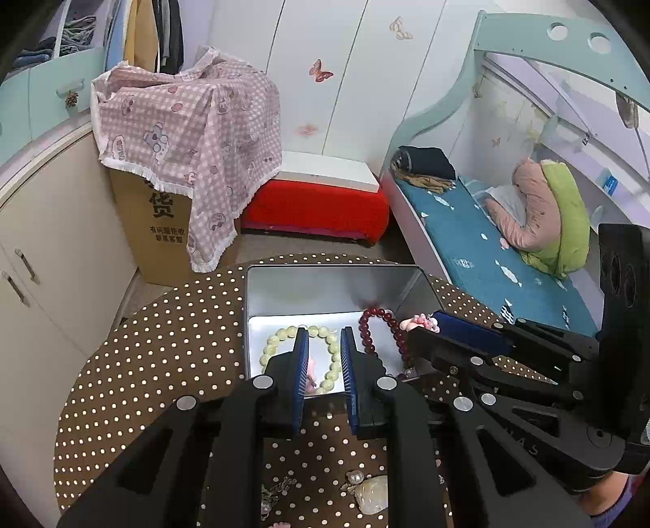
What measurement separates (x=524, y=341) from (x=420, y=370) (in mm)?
96

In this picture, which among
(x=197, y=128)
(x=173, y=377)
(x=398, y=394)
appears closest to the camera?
(x=398, y=394)

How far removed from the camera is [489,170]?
1.434 metres

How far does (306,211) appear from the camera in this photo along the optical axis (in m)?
1.250

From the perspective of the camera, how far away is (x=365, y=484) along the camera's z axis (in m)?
0.129

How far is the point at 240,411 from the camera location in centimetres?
6.4

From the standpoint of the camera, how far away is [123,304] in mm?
841

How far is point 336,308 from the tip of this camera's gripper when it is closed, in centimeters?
10.0

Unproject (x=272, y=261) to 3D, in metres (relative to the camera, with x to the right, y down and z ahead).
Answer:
(-0.058, -0.012, 0.270)

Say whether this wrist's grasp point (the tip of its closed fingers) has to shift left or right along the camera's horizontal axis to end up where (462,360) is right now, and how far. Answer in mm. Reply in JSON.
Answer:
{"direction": "right", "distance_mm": 71}

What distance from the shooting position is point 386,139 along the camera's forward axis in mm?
1320

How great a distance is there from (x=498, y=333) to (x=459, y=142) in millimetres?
1650

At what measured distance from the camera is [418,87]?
1067 millimetres

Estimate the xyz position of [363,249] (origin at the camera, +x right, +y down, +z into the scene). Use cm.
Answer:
(21.9, -13.8, 146.5)

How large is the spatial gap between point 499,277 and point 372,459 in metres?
0.989

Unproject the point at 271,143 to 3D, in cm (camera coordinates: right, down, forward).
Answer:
(-25.6, -61.0, 106.0)

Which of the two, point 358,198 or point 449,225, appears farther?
point 358,198

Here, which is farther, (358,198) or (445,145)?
(445,145)

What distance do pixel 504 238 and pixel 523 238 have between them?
0.132 metres

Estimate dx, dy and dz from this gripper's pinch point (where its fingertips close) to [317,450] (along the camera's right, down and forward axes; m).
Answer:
(-0.006, 0.095, 0.020)

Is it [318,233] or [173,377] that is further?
[318,233]

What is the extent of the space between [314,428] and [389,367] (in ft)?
0.280

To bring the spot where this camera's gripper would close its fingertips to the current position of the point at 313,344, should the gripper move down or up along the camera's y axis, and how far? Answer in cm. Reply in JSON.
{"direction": "down", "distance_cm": 2.7}

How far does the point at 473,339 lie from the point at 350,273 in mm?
103

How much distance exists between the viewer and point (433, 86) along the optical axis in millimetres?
1050

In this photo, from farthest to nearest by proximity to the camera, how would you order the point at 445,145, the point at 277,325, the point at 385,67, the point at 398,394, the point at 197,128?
the point at 445,145
the point at 385,67
the point at 197,128
the point at 277,325
the point at 398,394

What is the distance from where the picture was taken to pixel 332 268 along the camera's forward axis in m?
0.185
